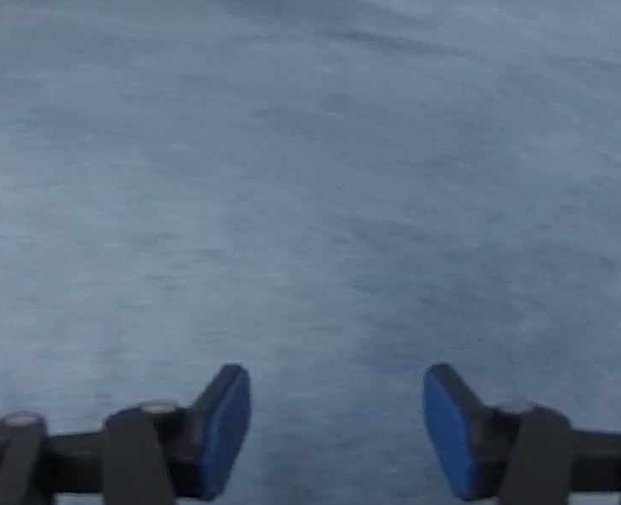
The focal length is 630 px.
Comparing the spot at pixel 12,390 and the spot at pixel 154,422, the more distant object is the spot at pixel 12,390.
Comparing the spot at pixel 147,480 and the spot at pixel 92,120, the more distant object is the spot at pixel 92,120.
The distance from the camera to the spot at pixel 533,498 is 7.2 cm.
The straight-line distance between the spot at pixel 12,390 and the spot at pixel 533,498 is 16.6 cm.
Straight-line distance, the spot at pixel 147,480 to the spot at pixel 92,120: 16.9 cm.
